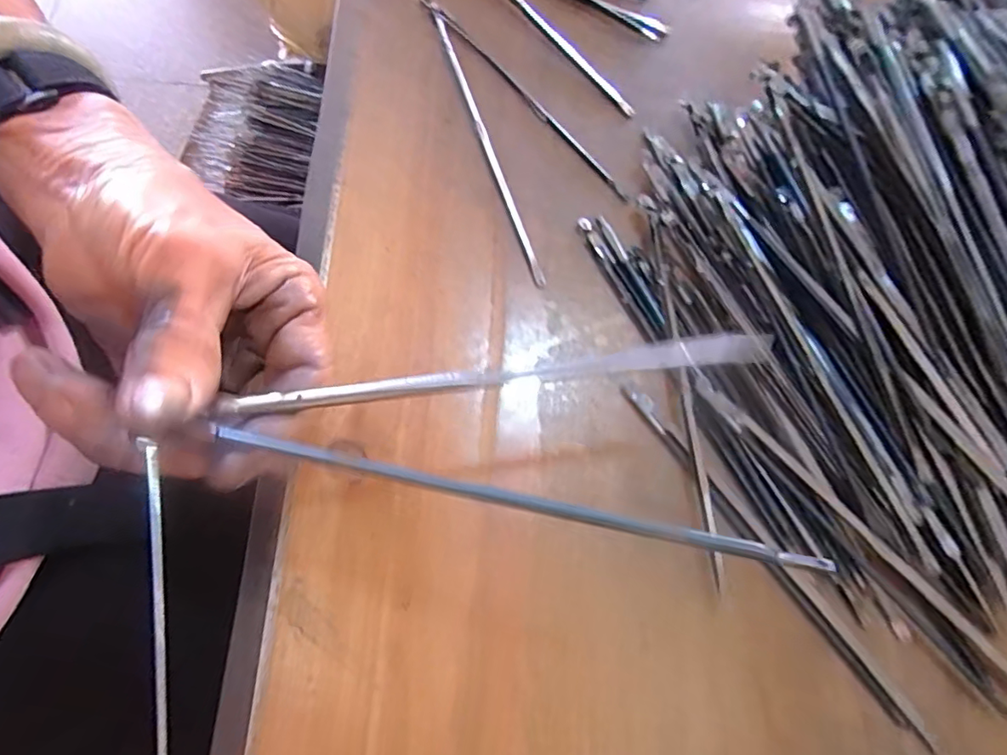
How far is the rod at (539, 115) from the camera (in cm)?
29.7
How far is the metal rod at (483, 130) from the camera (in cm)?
28.8
